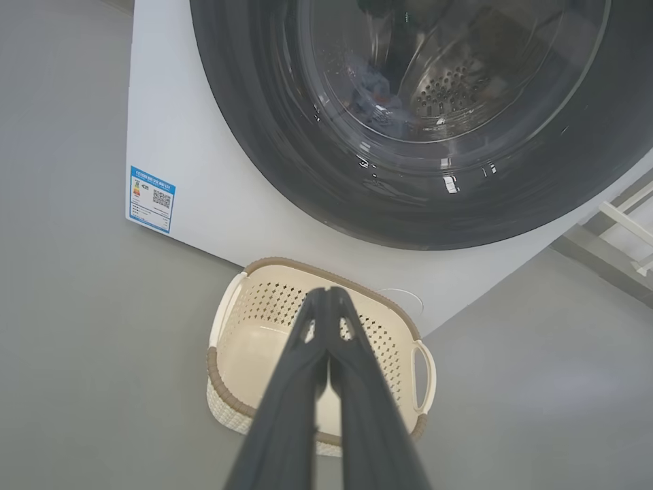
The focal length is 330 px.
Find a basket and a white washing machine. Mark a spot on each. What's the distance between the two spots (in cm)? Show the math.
Basket: pixel (269, 288), depth ≈ 47.9 cm
White washing machine: pixel (381, 140), depth ≈ 40.0 cm
Offset in the image plane ≈ 24.2 cm
Depth offset = 47.9 - 40.0 = 7.9 cm
Total distance = √(offset in the image plane² + depth offset²) = √(24.2² + 7.9²) = 25.5 cm
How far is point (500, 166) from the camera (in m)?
0.361
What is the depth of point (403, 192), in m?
0.383
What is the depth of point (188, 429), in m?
0.393
